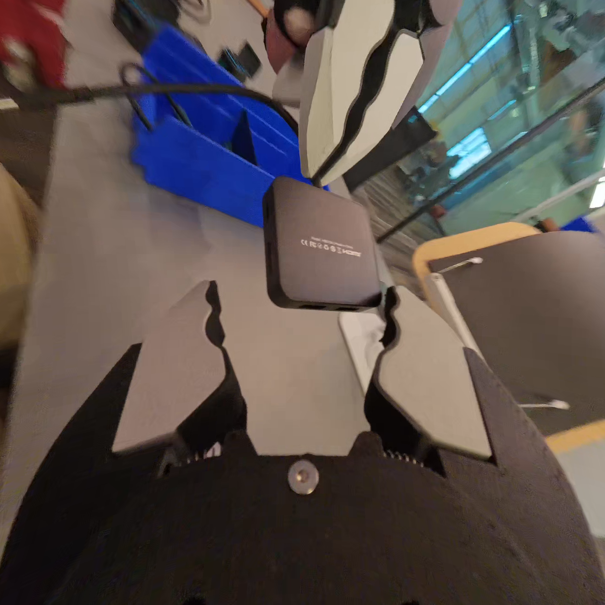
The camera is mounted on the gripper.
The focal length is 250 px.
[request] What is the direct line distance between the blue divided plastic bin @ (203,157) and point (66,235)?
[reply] approximately 16.4 cm
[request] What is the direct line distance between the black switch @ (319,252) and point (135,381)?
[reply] approximately 8.2 cm
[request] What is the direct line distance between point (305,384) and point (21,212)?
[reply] approximately 36.9 cm
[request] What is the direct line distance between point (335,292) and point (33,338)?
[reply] approximately 23.4 cm
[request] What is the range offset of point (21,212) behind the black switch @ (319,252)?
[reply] approximately 14.3 cm
